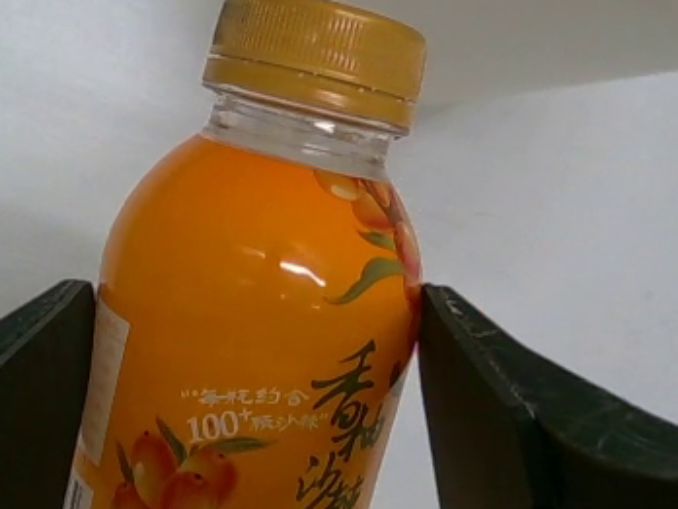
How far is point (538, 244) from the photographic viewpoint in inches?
16.36

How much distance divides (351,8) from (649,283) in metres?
0.363

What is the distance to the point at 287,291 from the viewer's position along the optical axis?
120mm

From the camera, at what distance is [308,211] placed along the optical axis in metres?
0.126

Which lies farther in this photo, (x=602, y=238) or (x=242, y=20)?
(x=602, y=238)

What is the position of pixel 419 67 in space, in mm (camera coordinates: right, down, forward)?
(15, -34, 139)

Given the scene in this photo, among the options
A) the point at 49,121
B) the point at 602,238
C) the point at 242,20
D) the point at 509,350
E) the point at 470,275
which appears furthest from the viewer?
the point at 602,238

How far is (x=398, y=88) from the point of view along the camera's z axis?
0.434 ft

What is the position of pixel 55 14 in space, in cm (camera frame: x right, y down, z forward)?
(-12.6, -10.7, 32.6)

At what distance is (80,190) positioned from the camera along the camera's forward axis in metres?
0.334

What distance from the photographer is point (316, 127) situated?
13.0 centimetres

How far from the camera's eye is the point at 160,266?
0.404ft

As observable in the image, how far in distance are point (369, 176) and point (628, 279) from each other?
338mm

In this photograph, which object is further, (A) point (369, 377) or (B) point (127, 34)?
(B) point (127, 34)

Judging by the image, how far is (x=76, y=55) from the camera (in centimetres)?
33.1
